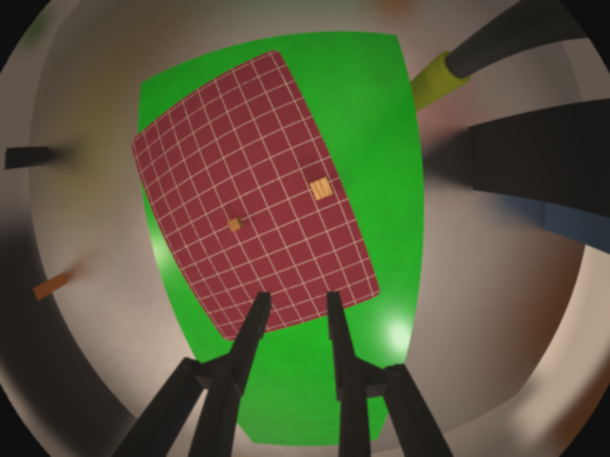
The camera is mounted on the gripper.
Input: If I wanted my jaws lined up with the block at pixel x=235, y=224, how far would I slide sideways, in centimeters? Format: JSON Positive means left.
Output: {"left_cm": 14}
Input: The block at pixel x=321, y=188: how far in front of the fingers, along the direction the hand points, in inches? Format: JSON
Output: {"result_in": 10}
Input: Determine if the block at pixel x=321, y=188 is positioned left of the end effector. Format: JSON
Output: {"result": false}
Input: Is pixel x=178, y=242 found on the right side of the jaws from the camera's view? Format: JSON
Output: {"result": false}
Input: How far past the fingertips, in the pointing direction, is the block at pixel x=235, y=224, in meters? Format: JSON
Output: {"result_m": 0.27}
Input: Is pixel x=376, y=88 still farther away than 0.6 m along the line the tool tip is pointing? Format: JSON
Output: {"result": false}
